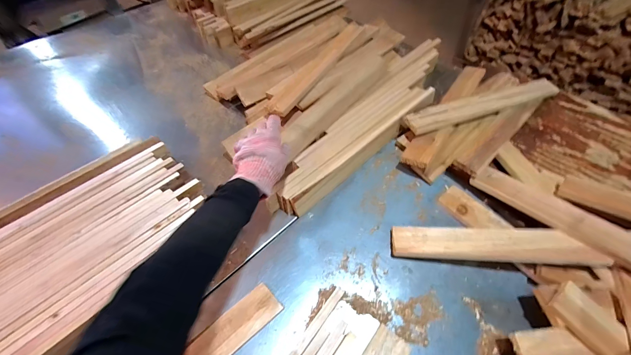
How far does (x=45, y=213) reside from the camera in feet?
1.765

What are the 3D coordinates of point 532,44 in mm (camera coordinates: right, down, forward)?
(1265, -775, 1643)

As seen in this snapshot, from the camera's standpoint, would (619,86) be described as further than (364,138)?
Yes

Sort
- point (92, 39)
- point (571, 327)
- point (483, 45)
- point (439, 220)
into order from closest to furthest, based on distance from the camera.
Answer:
point (571, 327) → point (439, 220) → point (92, 39) → point (483, 45)

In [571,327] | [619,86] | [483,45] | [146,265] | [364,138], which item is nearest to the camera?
[146,265]

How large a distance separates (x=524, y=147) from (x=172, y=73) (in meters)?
1.037

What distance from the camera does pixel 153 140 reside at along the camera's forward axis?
0.664 meters

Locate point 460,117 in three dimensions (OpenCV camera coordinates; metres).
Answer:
(0.370, -0.154, 0.720)

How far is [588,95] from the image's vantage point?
61.87 inches

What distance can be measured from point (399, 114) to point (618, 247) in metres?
0.466

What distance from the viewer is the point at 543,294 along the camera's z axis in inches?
17.98

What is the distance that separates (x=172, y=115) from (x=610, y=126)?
47.34 inches

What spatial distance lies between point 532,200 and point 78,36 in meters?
1.486

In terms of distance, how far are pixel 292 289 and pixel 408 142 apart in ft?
1.414

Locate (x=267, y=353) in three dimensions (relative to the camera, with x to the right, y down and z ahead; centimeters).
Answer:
(-7.8, 28.4, 45.5)

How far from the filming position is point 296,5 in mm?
1077

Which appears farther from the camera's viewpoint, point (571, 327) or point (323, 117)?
point (323, 117)

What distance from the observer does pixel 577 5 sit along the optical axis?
1407mm

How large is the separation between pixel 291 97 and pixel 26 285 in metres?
0.609

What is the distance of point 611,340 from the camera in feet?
1.345

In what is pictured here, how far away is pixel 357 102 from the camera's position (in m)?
0.726

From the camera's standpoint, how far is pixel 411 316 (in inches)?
19.45

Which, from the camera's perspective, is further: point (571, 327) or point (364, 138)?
point (364, 138)
